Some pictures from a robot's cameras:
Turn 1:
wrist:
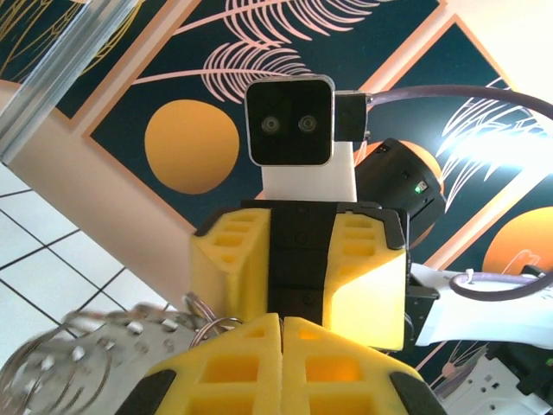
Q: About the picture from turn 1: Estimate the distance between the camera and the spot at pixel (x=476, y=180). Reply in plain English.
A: It's roughly 67.7 cm from the lens.
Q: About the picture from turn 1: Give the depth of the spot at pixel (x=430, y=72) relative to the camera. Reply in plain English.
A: Roughly 62.9 cm.
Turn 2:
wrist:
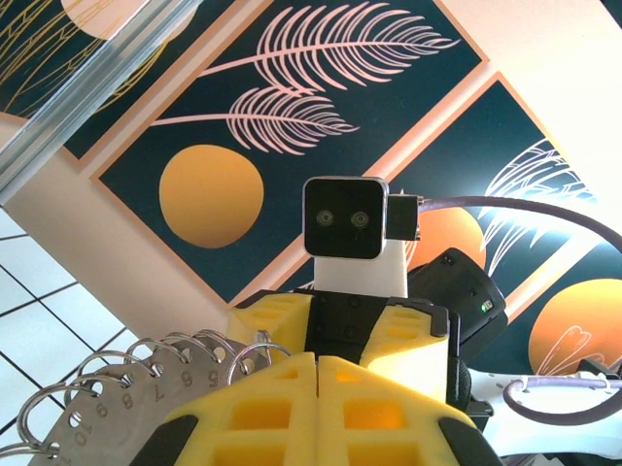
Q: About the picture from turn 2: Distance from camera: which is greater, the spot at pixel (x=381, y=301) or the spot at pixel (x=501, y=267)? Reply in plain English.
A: My answer is the spot at pixel (x=501, y=267).
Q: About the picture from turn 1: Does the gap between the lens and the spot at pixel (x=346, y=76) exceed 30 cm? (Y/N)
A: Y
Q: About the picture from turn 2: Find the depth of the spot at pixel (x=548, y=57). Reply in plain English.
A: 64.9 cm, roughly.
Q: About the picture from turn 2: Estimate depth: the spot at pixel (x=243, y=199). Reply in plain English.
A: The camera is 66.5 cm from the spot at pixel (x=243, y=199).
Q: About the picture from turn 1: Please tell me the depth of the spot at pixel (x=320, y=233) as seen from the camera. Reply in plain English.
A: Depth: 17.2 cm.
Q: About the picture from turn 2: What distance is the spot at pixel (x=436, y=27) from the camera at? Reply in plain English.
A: About 63.8 cm from the camera.
